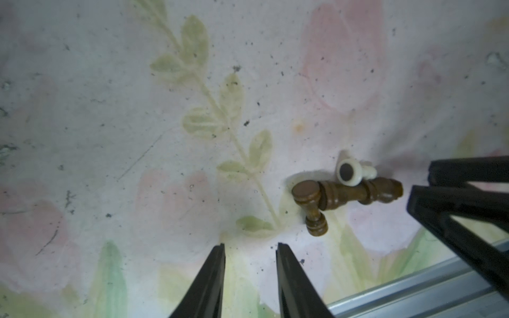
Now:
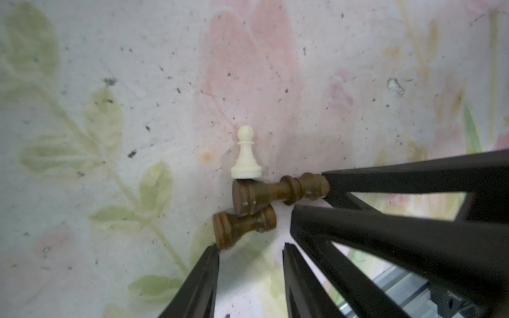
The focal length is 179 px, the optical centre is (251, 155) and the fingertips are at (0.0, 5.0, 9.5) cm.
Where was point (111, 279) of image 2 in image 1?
[226, 214]
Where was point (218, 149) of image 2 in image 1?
[308, 122]
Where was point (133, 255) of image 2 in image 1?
[241, 199]
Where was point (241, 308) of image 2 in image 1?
[313, 256]
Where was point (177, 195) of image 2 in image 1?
[274, 157]
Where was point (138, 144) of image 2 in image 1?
[251, 115]
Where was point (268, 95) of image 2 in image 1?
[355, 75]
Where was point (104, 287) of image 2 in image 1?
[221, 218]
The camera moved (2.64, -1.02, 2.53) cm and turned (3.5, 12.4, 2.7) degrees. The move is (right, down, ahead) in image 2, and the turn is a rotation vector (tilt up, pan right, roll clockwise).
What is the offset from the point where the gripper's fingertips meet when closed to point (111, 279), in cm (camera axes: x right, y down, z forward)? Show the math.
In image 1: (226, 214)
Lens distortion: small
Corrected for the turn = (226, 214) rotated by (-3.5, -12.4, -2.7) degrees = (187, 232)
Shift in x = 187 − 111 = 76 px
Pixels from centre = 187 − 251 = -64 px
Depth = (focal length × move right − pixels from centre × move ahead) / shift = (179 × 2.64 − (-64) × 2.53) / 76 = (472.56 − (-161.92)) / 76 = 634.48 / 76 = 8.3 cm
Right of the camera ≈ -6.6 cm
Down from the camera ≈ 5.5 cm
Offset = (right, down, depth) − fingertips = (-6.6, 5.5, 8.3) − (0.0, 5.0, 9.5) = (-6.6, 0.5, -1.2) cm
Between the fingers? no
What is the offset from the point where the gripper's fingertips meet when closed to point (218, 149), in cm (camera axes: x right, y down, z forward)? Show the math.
In image 1: (308, 122)
Lens distortion: small
Corrected for the turn = (308, 122) rotated by (-3.5, -12.4, -2.7) degrees = (266, 133)
Shift in x = 266 − 218 = 48 px
Pixels from centre = 266 − 251 = 15 px
Depth = (focal length × move right − pixels from centre × move ahead) / shift = (179 × 2.64 − 15 × 2.53) / 48 = (472.56 − 37.95) / 48 = 434.61 / 48 = 9.1 cm
Right of the camera = (x − centre x) × depth / focal length = (218 − 251) × 9.1 / 179 = -1.7 cm
Down from the camera = (y − centre y) × depth / focal length = (149 − 155) × 9.1 / 179 = -0.3 cm
Offset = (right, down, depth) − fingertips = (-1.7, -0.3, 9.1) − (0.0, 5.0, 9.5) = (-1.7, -5.3, -0.4) cm
Between the fingers? no
